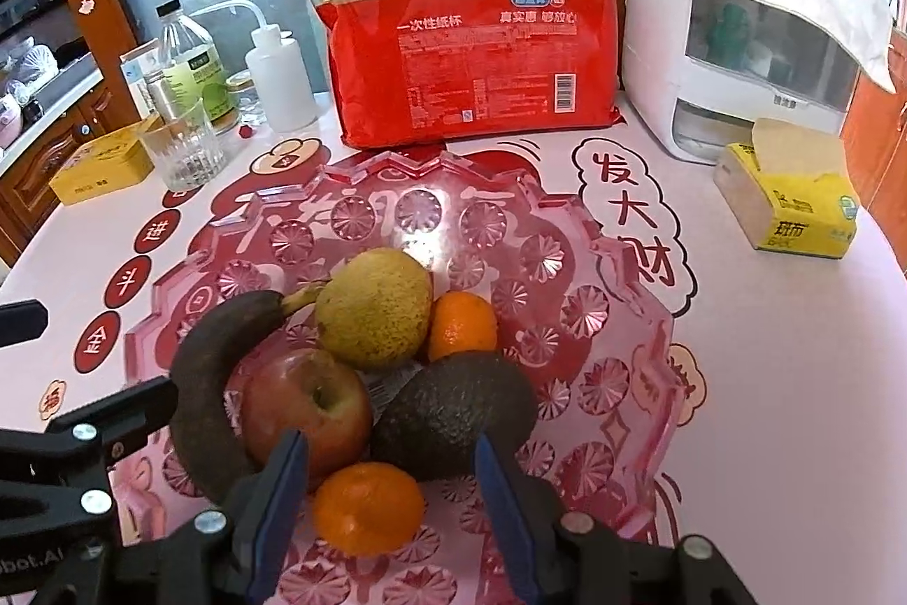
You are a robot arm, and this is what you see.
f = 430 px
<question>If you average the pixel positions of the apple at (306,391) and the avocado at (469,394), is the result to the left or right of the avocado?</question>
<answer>left</answer>
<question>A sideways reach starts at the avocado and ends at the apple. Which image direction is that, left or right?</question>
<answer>left</answer>
